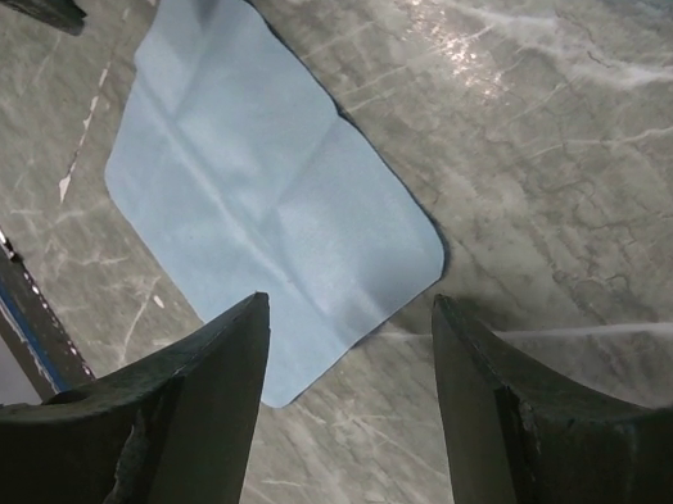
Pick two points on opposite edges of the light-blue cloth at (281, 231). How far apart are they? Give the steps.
Physical size ≈ 14.0 cm
Opposite edges: (136, 54), (366, 334)
Apparent size = √((366 - 136)² + (334 - 54)²) = 362 px
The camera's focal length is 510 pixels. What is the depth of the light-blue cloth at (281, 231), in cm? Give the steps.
Distance from the camera = focal length × physical size / apparent size = 510 × 14.0 / 362 = 19.7 cm
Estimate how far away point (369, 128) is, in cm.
14.9
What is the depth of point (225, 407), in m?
0.104
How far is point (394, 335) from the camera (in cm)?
17.0
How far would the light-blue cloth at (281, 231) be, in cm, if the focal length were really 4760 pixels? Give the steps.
Distance from the camera = focal length × physical size / apparent size = 4760 × 14.0 / 362 = 184.1 cm
